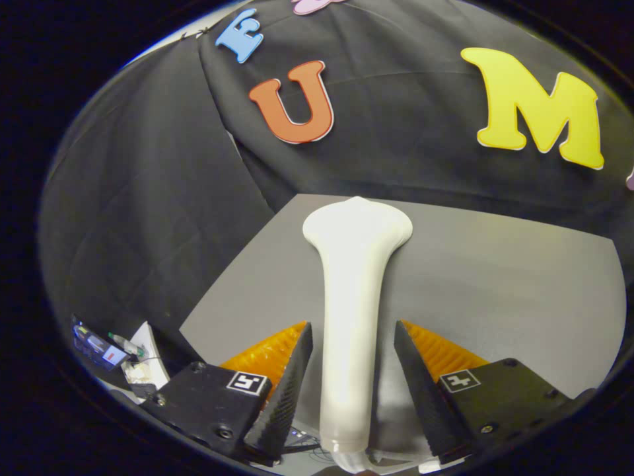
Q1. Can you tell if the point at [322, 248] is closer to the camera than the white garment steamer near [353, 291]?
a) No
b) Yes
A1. a

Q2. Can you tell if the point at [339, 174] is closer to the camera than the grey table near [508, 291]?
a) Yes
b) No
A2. b

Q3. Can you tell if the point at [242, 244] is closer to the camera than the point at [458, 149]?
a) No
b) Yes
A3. a

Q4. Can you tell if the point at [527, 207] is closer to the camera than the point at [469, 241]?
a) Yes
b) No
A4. b

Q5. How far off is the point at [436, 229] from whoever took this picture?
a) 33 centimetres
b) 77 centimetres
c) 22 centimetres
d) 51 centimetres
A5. c

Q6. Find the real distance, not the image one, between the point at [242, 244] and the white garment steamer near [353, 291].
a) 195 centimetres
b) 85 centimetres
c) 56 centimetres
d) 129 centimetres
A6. b

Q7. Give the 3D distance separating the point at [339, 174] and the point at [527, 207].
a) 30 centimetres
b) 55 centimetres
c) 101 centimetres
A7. b

